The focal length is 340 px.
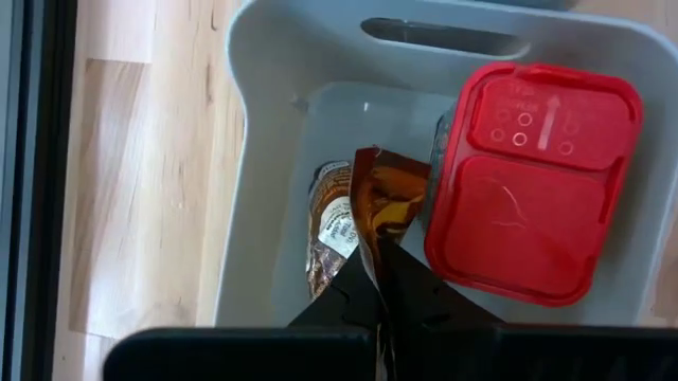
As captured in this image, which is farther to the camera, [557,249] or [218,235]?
[218,235]

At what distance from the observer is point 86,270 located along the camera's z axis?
21.6 cm

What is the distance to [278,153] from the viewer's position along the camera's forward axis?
0.543 ft

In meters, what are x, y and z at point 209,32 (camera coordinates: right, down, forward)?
(-0.077, -0.093, 0.196)

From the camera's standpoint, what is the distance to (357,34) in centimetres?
12.9

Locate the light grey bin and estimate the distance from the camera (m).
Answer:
(265,159), 0.153 m

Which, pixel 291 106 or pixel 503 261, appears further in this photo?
pixel 291 106

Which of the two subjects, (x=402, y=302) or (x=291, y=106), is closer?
(x=402, y=302)

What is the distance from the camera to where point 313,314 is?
0.063m

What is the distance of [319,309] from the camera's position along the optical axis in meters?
0.064

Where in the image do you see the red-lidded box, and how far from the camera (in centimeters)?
(530,181), 9.4 centimeters

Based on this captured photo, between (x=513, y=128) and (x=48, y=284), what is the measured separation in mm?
271

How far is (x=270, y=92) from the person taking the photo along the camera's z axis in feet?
0.464

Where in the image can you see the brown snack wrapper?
(373,216)

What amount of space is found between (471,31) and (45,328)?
0.288m

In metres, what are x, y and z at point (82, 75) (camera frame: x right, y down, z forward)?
(-0.161, -0.073, 0.210)

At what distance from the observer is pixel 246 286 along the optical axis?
0.161 meters

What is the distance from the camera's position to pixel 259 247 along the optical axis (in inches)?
6.52

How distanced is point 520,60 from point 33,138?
0.832 ft

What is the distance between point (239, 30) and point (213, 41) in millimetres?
100
